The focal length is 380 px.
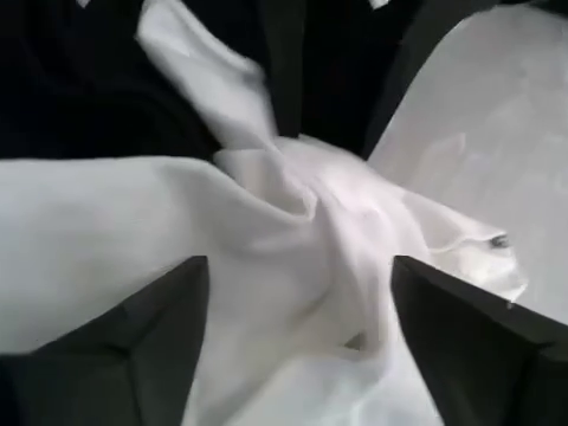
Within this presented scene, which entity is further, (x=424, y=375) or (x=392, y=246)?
(x=392, y=246)

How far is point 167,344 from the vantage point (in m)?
0.071

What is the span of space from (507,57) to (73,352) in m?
0.291

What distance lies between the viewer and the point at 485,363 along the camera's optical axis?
70 millimetres

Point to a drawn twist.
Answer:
(277, 178)

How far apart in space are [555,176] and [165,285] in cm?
21.6

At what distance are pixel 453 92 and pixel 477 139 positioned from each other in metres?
0.034

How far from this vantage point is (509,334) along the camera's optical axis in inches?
2.56

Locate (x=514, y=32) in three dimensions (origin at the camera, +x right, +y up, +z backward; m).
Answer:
(0.157, 0.123, -0.270)

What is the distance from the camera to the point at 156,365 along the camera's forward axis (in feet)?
0.218

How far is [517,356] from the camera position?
63 millimetres

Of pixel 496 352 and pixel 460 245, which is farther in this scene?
pixel 460 245

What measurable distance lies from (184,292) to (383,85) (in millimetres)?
121

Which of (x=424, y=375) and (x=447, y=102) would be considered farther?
(x=447, y=102)

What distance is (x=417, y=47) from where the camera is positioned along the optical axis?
0.515 feet

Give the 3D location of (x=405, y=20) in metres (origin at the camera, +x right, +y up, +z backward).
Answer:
(0.047, 0.074, -0.150)

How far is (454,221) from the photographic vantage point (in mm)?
167

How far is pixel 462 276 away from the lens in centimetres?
16.1
